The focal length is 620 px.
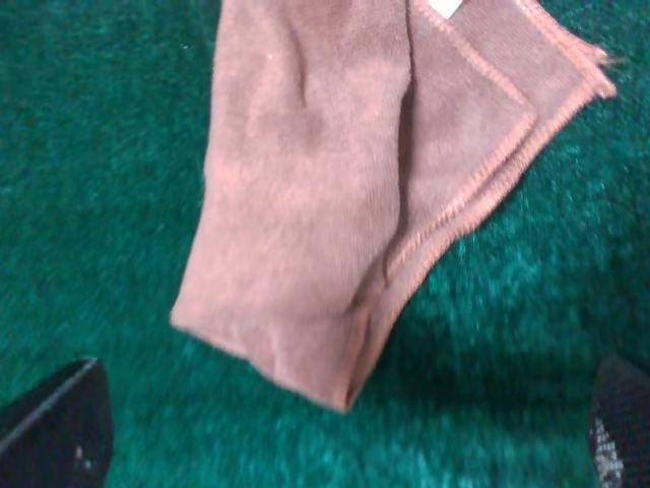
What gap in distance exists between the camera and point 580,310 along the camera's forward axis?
25.3 centimetres

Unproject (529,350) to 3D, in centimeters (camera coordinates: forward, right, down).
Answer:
(25.6, 8.5, 4.5)

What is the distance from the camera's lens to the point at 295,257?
0.695 feet

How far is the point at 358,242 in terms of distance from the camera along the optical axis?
21.2 cm

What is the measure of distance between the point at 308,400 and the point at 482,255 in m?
0.10

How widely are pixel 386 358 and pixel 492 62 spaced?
0.413 ft

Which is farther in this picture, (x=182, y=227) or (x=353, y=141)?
(x=182, y=227)

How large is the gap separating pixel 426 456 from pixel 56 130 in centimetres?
20.7

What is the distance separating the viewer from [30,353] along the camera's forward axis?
0.27 meters

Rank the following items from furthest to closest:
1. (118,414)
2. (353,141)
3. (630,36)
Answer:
(118,414), (630,36), (353,141)

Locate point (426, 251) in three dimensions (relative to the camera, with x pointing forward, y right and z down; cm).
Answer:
(24.3, 4.0, 0.5)

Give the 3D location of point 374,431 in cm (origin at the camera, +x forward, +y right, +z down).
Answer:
(26.4, 2.1, 8.2)

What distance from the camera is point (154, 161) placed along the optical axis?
25.8 centimetres

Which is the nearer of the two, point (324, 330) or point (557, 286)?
point (324, 330)

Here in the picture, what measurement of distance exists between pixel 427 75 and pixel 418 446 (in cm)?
15.3

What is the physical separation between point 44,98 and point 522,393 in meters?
0.23

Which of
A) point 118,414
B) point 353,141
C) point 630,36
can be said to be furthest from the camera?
point 118,414

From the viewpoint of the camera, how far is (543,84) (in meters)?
0.24

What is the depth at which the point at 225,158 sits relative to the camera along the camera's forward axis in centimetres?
22.5

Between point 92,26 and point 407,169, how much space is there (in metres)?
0.14

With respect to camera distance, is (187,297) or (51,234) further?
(51,234)

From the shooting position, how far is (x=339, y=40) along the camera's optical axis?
0.22m

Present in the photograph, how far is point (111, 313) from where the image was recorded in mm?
266
